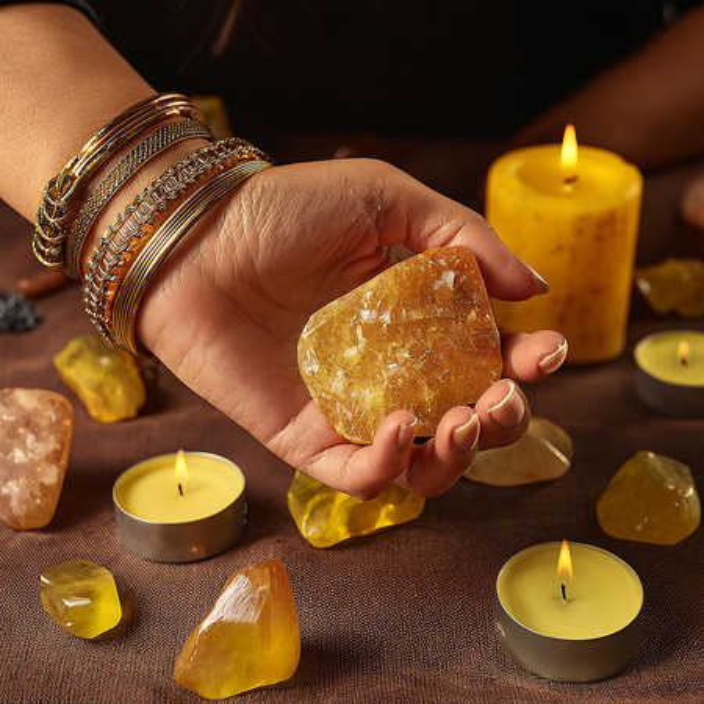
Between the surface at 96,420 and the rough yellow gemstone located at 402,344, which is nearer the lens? rough yellow gemstone located at 402,344
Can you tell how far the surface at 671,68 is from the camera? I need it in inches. 22
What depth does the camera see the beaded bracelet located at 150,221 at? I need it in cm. 38
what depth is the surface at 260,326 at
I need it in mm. 394
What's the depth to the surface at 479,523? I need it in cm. 39
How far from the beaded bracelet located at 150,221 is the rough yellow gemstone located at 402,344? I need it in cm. 8
